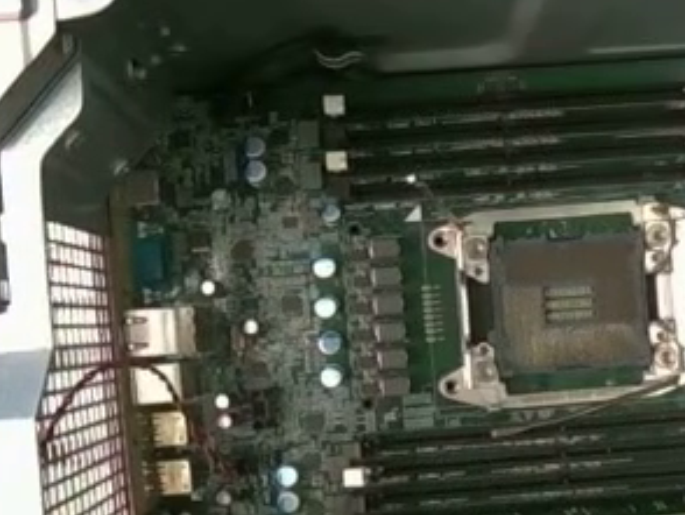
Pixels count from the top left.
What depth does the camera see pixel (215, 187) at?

Pixel (215, 187) sits about 35.7 centimetres away.

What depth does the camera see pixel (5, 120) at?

Pixel (5, 120) sits about 22.0 centimetres away.

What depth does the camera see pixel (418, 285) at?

Pixel (418, 285) sits about 34.9 centimetres away.

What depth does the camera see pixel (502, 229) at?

Pixel (502, 229) sits about 34.8 centimetres away.

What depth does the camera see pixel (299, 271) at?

Pixel (299, 271) sits about 35.2 centimetres away.

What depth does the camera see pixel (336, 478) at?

Pixel (336, 478) sits about 34.6 centimetres away.

